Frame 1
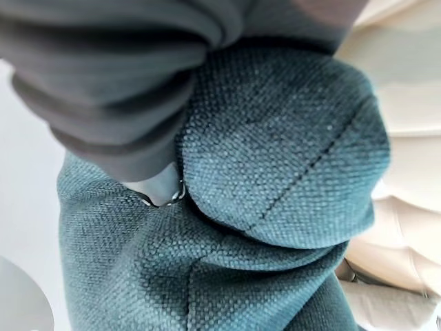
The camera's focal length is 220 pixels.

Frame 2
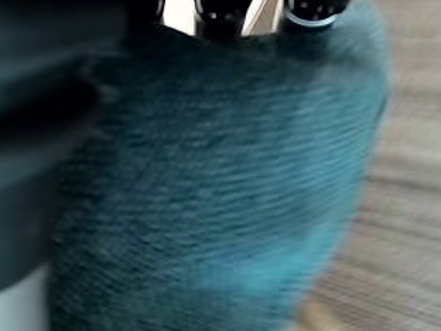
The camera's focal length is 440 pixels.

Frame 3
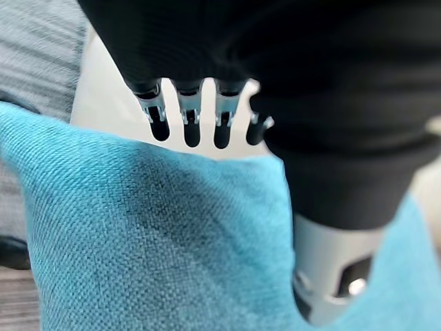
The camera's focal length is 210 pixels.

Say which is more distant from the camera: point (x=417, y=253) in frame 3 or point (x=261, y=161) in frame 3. point (x=417, y=253) in frame 3
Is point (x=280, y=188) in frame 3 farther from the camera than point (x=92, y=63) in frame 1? yes
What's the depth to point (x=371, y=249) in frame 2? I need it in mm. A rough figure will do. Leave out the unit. 625
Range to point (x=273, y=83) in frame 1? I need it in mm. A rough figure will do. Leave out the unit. 67
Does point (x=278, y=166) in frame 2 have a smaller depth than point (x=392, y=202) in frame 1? yes
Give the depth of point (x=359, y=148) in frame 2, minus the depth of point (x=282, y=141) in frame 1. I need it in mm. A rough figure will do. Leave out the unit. 62
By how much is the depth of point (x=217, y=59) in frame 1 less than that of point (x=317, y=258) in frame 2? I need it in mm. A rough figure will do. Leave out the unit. 51
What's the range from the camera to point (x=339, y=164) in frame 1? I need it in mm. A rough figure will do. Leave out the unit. 66
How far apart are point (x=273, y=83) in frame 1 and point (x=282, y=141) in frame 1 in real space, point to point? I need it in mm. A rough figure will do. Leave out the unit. 18
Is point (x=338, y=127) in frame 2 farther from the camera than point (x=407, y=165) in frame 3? yes
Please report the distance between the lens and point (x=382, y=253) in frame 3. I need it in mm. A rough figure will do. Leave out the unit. 201
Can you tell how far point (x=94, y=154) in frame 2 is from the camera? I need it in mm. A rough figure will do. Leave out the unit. 78
